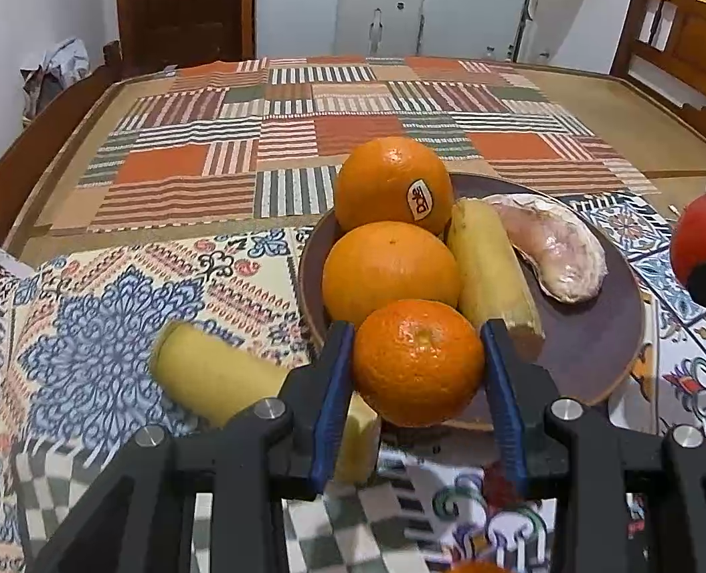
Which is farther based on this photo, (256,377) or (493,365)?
(256,377)

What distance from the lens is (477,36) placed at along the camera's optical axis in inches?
72.85

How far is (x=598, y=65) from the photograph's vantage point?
141.7 centimetres

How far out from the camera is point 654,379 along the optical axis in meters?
0.188

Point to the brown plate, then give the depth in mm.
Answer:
(605, 324), 198 mm

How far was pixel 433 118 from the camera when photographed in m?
0.833

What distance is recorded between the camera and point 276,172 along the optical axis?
2.199 ft

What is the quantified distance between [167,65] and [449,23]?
5.889 feet

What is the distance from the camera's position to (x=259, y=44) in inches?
69.51

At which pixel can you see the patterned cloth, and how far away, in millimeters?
(85, 329), 216 millimeters

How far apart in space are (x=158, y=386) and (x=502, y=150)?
2.458ft

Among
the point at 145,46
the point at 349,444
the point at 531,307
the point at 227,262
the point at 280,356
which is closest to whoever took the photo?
the point at 349,444

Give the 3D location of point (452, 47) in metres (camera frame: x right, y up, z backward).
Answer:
(0.500, 1.277, -1.888)

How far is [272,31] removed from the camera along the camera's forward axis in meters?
1.731

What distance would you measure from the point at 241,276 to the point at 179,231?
0.369 m

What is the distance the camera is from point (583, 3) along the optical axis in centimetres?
137.6

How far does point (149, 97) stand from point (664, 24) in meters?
1.778

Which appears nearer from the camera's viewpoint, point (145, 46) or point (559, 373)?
point (559, 373)

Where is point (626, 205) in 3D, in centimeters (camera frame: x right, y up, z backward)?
(24.4, 6.7, -30.6)
